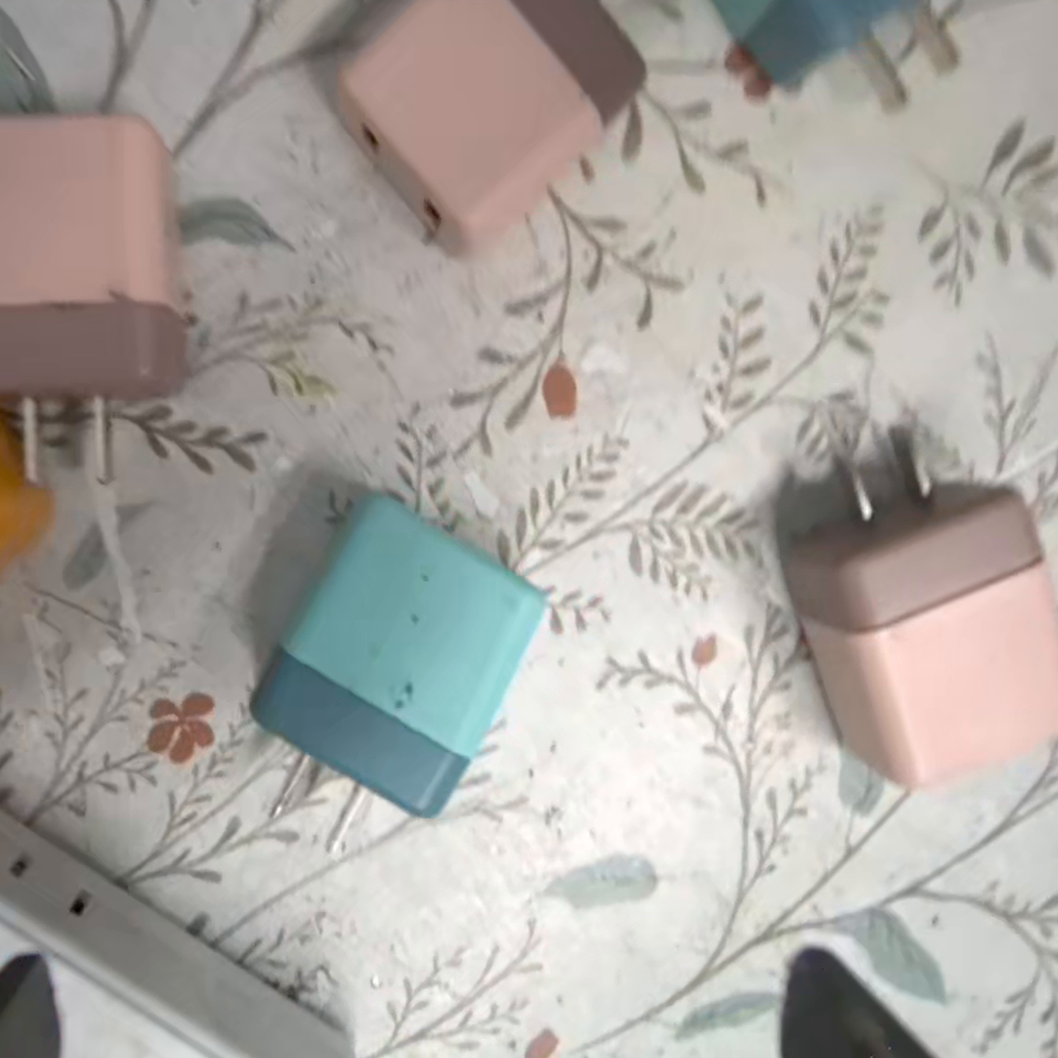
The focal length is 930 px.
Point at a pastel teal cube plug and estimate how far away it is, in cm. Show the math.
Pixel: (382, 692)
Opposite edges: (339, 772), (462, 543)
Size in pixels = sqrt((462 - 339)^2 + (772 - 543)^2) = 260 px
Physical size ≈ 4.5 cm
Distance from the camera = focal length * physical size / size in pixels = 930 * 4.5 / 260 = 16.1 cm
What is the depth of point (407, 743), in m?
0.170
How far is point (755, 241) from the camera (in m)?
0.199
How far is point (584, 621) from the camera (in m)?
0.199
